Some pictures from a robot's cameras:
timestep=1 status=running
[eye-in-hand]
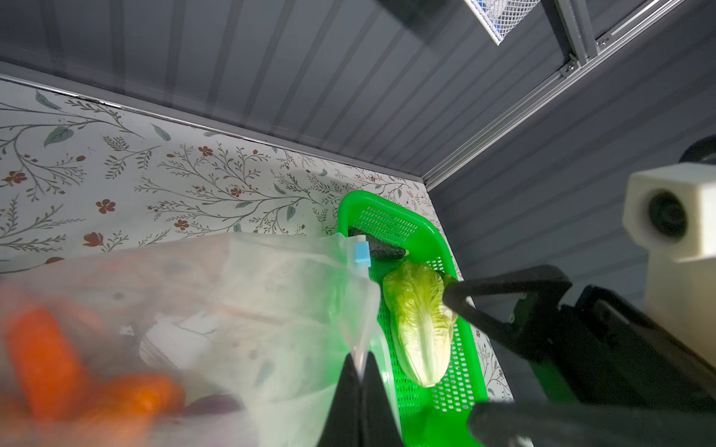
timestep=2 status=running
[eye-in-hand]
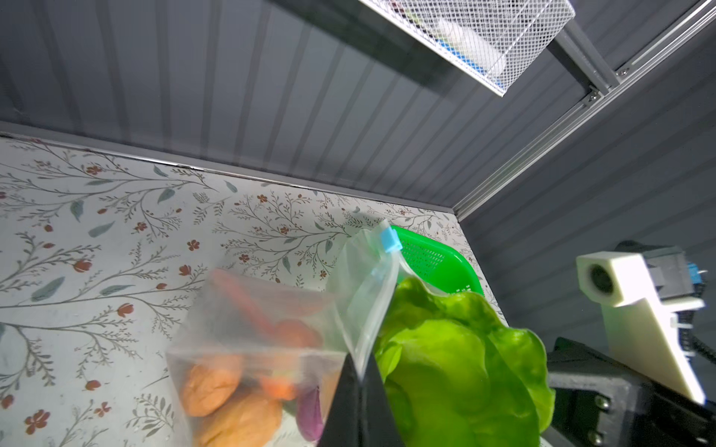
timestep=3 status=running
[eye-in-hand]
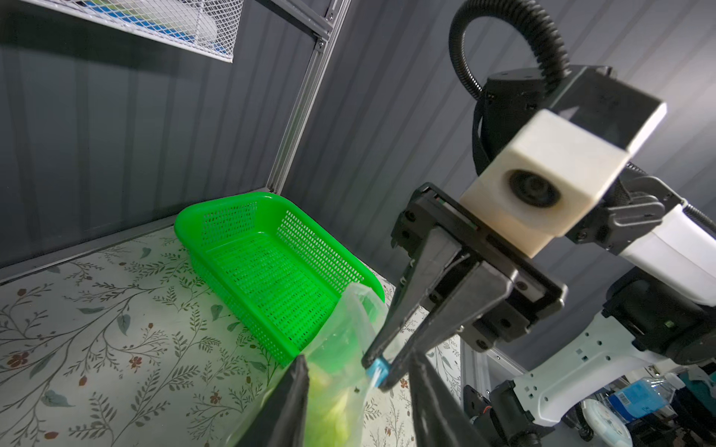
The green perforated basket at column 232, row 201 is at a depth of 52.2 cm.
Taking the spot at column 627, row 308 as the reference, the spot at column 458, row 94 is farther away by 26.3 cm.
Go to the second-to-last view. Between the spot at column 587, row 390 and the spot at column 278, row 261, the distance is 40.1 cm.
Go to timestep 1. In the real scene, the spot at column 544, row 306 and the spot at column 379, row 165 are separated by 59.4 cm, point to point.
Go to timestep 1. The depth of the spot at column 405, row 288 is 41.9 cm.
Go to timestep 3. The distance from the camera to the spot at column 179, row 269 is 46.0 cm.
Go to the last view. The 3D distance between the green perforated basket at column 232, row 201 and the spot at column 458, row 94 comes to 56.2 cm.
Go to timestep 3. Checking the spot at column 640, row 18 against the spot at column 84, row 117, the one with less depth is the spot at column 84, row 117.
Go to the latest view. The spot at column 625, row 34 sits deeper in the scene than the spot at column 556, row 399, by 8.7 cm.
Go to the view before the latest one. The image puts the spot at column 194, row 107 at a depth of 41.4 cm.
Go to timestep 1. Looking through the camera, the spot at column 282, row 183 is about 45.5 cm away.
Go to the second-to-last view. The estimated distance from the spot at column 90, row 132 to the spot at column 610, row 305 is 68.1 cm.
